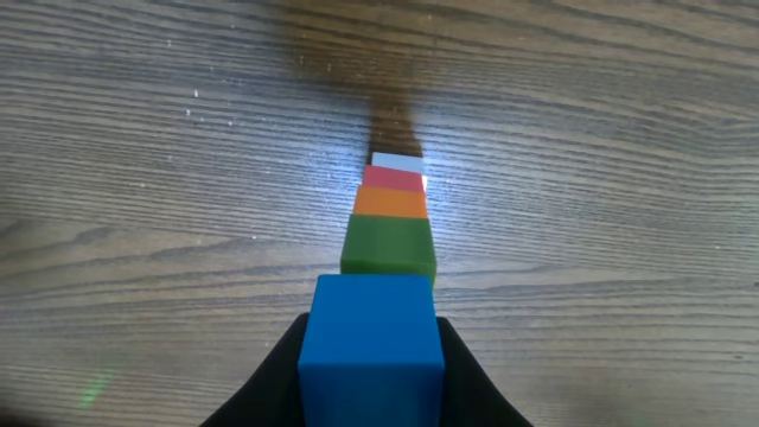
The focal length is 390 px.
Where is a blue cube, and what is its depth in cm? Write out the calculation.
Location: (370, 363)
Edge pixels: (301, 351), (441, 351)
Apparent span = 441 - 301 = 140 px
True span: about 2.8 cm
Depth = focal length * true span / apparent span = 390 * 2.8 / 140 = 7.8 cm
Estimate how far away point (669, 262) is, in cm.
22.2
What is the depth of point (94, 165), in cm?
20.1
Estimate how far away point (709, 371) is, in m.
0.261
